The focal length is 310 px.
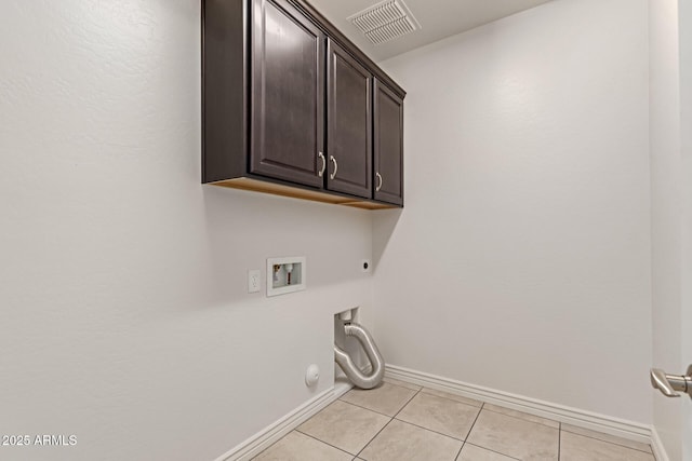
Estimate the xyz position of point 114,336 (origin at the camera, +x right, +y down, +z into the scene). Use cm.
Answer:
(-84, 38, 111)

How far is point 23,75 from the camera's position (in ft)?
3.07

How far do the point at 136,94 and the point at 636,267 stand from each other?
2.54 meters

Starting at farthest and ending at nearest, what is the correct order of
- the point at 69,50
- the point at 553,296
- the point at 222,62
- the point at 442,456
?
the point at 553,296 > the point at 442,456 > the point at 222,62 > the point at 69,50

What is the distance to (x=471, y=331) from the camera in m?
2.17

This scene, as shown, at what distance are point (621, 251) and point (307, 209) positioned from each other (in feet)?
5.94

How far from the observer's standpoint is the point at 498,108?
6.82ft

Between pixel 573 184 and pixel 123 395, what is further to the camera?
pixel 573 184

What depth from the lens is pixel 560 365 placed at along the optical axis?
6.16ft

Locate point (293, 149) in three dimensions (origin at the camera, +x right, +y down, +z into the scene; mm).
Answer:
(-245, -378, 1442)

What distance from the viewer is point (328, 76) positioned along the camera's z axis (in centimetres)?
165

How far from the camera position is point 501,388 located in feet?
6.81

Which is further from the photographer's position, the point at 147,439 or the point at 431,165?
the point at 431,165

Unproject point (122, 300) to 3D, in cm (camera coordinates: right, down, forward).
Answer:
(-82, 26, 114)

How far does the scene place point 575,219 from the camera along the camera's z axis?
1834 millimetres

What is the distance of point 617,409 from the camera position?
173cm

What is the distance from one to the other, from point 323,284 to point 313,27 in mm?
1491

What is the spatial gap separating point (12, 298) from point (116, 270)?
0.26 meters

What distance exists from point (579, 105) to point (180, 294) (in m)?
2.38

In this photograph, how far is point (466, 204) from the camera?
2191mm

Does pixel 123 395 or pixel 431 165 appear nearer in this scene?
pixel 123 395

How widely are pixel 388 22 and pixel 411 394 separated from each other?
2.61m

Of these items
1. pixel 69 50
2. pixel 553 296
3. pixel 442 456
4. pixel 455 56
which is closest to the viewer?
pixel 69 50
